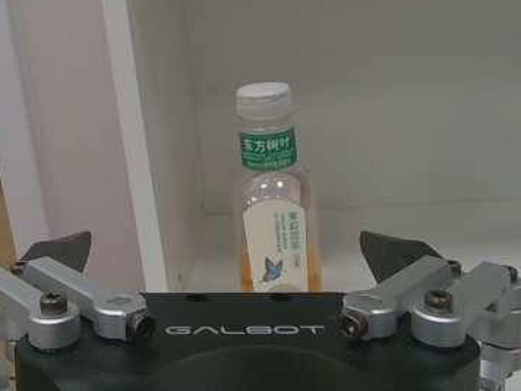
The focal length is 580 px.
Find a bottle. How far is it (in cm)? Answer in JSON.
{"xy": [274, 218], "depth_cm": 40.6}
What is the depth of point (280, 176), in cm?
41.1
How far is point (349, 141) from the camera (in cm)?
65.4
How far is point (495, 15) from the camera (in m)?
0.60
